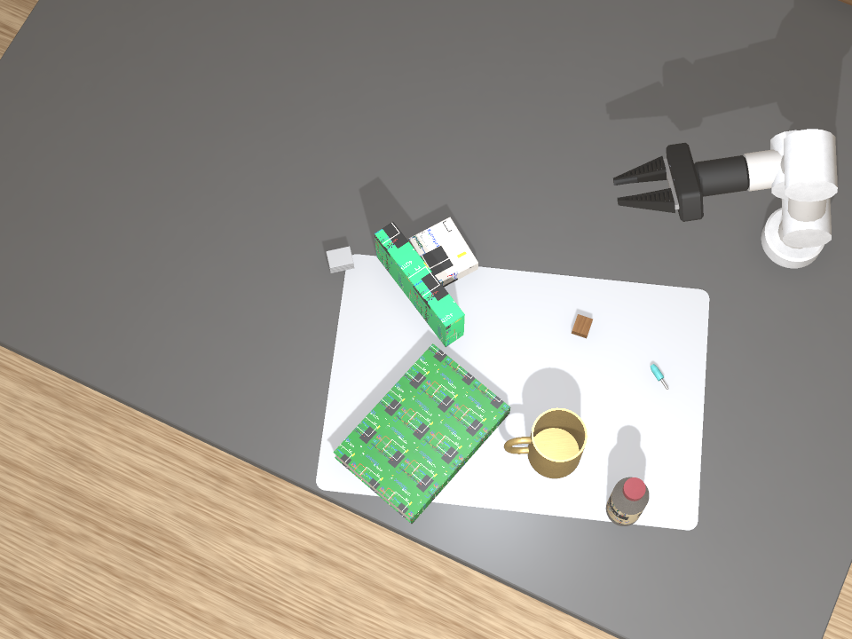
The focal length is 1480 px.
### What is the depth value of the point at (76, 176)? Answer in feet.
7.6 feet

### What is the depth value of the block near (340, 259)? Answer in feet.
7.3 feet

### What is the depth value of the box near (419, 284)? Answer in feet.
7.0 feet

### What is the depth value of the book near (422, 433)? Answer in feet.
7.0 feet

